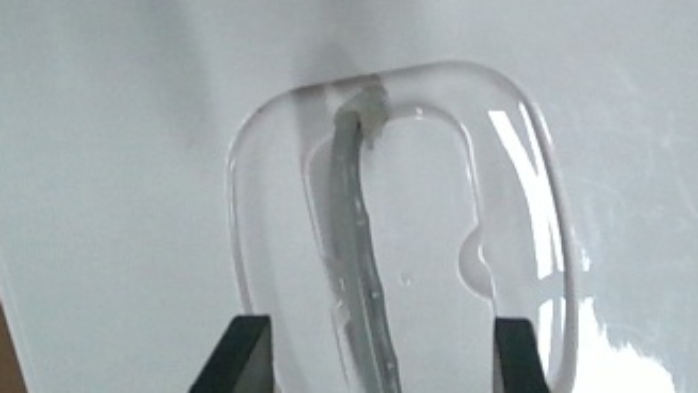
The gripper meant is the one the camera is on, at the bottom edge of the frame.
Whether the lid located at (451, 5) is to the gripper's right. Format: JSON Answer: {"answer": true}
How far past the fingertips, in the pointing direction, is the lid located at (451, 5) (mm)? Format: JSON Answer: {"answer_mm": 75}
